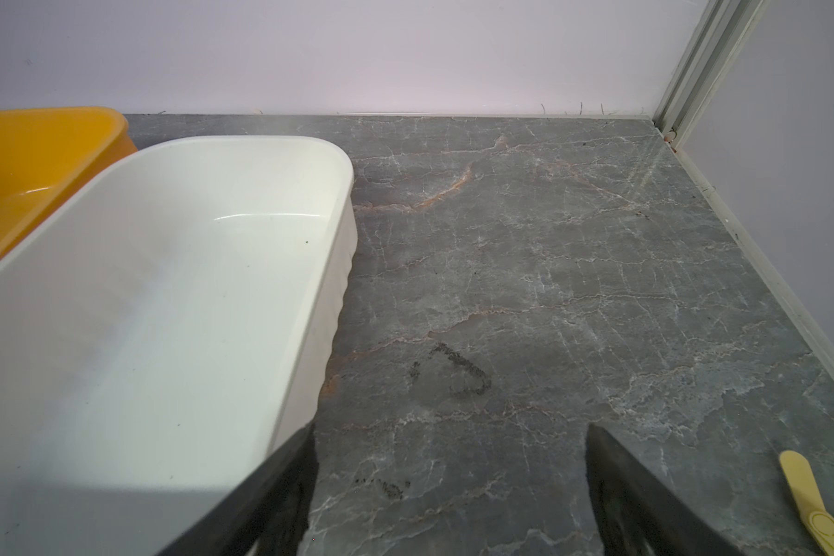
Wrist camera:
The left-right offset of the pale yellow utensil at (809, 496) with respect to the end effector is 169mm to the right.
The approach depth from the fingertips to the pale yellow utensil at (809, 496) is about 21mm.
